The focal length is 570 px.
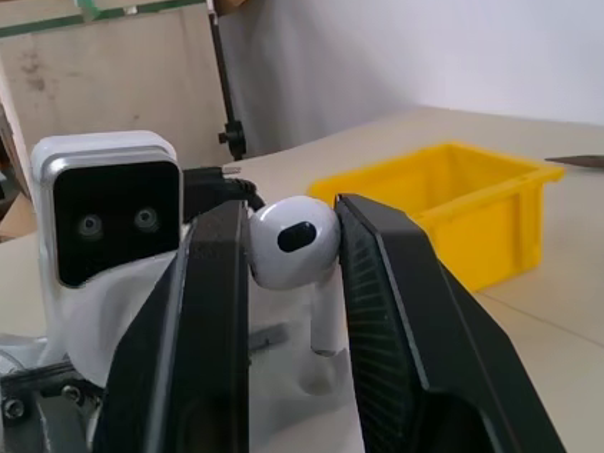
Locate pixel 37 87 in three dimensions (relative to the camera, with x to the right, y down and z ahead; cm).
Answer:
(-49.1, -25.8, 99.5)

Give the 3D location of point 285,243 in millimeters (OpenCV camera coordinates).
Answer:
(-3, 3, 94)

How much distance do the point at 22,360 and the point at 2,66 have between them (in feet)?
2.950

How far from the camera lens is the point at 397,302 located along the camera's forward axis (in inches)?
2.70

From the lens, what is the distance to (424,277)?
0.072 metres

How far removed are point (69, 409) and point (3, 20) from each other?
99.0 centimetres

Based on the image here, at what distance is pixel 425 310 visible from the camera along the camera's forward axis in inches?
2.67

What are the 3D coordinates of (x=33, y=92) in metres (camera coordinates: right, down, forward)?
(-0.498, -0.250, 0.993)

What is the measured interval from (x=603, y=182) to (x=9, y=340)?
562 mm

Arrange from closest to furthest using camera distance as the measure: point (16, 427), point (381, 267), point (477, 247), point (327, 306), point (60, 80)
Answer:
point (381, 267)
point (327, 306)
point (16, 427)
point (477, 247)
point (60, 80)

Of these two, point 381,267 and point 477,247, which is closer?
point 381,267

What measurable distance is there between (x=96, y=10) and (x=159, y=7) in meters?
0.130

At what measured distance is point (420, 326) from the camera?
0.216 ft

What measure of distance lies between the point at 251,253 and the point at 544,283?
0.392m

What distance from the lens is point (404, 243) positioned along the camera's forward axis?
78 mm

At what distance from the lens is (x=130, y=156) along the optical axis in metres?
0.171

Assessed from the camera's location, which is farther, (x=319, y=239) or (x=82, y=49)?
(x=82, y=49)

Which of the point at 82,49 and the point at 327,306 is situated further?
the point at 82,49

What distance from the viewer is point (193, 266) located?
72mm

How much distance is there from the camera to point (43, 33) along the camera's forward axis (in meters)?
0.967

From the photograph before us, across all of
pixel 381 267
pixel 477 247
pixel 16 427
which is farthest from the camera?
pixel 477 247

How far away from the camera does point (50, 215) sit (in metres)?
0.165

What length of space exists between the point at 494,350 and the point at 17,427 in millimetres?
126
